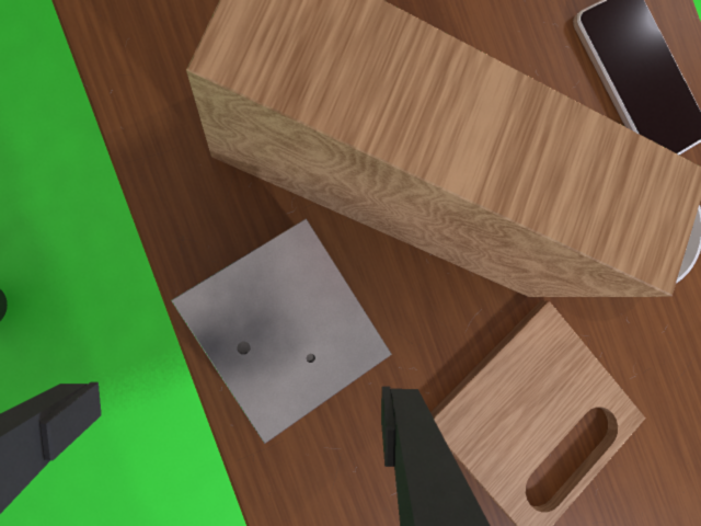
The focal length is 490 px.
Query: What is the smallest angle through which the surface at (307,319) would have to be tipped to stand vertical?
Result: 90 degrees.
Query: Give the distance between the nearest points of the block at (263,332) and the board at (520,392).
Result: 6.5 centimetres.
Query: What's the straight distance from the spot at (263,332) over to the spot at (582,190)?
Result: 18.8 centimetres.
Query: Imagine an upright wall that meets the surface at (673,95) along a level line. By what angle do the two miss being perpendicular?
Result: 0 degrees.
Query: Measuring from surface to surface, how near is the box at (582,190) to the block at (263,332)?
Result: 2.2 centimetres.
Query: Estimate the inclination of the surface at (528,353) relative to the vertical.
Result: 90 degrees.
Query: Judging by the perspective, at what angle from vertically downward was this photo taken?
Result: 12 degrees.
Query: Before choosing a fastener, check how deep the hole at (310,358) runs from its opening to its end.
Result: 0.9 centimetres.
